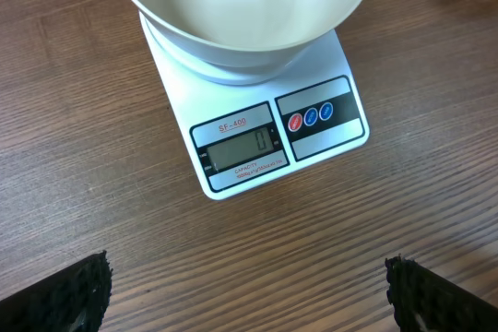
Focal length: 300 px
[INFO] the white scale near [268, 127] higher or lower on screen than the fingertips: higher
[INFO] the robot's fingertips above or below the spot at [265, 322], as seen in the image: above
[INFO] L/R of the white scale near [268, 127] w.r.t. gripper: right
